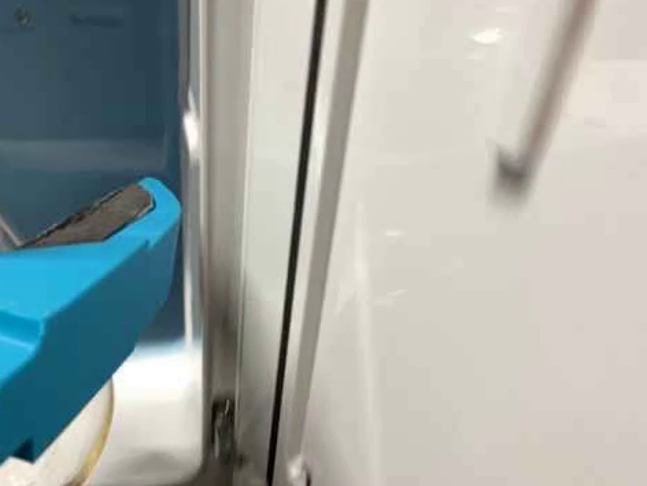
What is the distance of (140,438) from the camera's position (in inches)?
11.49

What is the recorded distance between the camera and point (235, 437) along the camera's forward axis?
26.5 centimetres

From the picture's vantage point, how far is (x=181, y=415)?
1.004ft

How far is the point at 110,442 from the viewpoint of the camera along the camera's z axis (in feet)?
0.94

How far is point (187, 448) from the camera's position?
28.8cm
